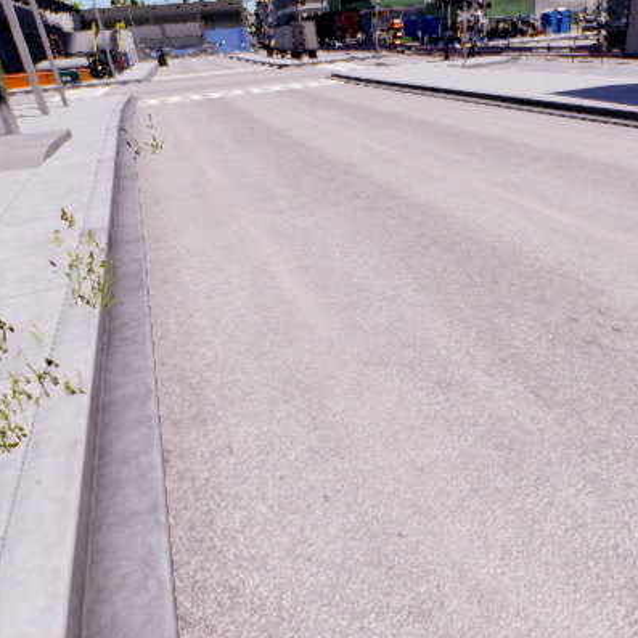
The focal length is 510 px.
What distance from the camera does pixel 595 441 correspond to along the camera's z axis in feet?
10.4

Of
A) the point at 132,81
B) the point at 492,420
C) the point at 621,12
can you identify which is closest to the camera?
the point at 492,420

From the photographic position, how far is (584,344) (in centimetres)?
403

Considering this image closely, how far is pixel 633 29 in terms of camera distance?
1283 cm

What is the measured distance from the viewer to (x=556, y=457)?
10.2ft

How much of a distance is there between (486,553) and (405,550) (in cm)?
42

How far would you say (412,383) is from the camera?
3.95 meters

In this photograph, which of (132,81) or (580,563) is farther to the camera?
(132,81)

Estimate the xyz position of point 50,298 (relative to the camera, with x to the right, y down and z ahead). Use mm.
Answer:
(-2673, -246, 5604)

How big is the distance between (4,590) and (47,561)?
0.18 meters

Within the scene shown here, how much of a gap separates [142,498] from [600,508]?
8.65 ft

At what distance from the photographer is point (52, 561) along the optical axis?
9.01 ft

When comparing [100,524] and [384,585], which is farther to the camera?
[100,524]

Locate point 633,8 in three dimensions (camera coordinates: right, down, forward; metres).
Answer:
(8.71, -8.60, 12.65)

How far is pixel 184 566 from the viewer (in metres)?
2.93

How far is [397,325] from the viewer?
471 centimetres

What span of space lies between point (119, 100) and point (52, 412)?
85.2ft

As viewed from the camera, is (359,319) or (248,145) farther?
(248,145)

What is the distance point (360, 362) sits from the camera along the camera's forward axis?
4.29 metres

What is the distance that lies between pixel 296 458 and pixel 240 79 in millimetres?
37775

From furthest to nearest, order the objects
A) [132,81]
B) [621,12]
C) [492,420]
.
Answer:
[132,81] → [621,12] → [492,420]

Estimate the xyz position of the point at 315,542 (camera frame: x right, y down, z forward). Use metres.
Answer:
(0.00, 1.19, 2.91)

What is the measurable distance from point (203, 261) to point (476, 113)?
1120 cm
